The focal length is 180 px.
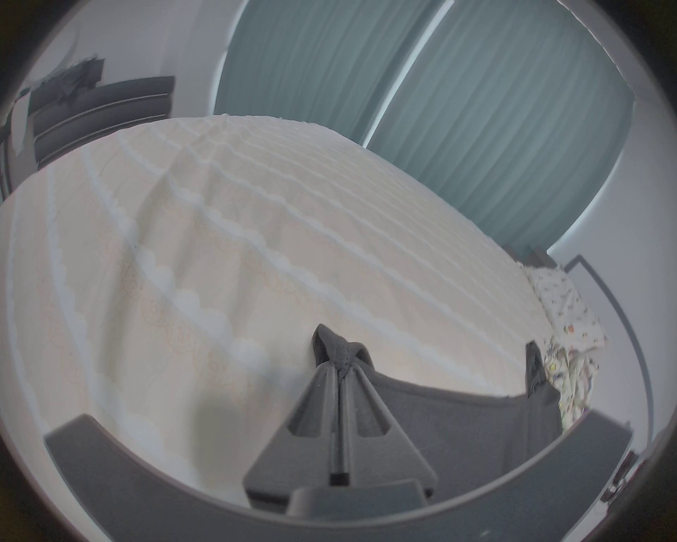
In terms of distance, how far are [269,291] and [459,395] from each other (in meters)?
0.20

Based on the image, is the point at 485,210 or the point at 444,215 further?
the point at 485,210

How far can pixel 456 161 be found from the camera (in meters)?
1.02

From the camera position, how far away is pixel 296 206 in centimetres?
22.6

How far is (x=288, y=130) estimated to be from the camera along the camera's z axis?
1.724 ft

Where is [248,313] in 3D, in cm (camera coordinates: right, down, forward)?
(-6.2, 2.9, 11.7)

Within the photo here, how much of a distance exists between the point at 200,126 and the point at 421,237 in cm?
56.5

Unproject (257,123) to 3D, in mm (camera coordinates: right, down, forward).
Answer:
(-253, -466, 452)

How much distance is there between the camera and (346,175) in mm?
398

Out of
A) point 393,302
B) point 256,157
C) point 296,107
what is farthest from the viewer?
point 296,107

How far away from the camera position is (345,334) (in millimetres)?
141

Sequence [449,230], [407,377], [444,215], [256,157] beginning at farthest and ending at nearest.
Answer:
1. [444,215]
2. [449,230]
3. [256,157]
4. [407,377]

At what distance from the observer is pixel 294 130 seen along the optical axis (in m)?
0.55

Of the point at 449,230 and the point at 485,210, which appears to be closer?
the point at 449,230

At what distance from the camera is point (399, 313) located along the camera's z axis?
18.1 cm

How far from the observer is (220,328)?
10.2cm

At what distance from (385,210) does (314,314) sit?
284 mm

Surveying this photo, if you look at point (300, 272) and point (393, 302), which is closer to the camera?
point (300, 272)

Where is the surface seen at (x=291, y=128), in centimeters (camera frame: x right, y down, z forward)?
(-17.3, -52.6, 56.0)

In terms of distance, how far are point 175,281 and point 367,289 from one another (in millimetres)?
166

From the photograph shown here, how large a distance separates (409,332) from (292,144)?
0.50 metres

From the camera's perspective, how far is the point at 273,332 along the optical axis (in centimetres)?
11.7

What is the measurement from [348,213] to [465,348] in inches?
9.73
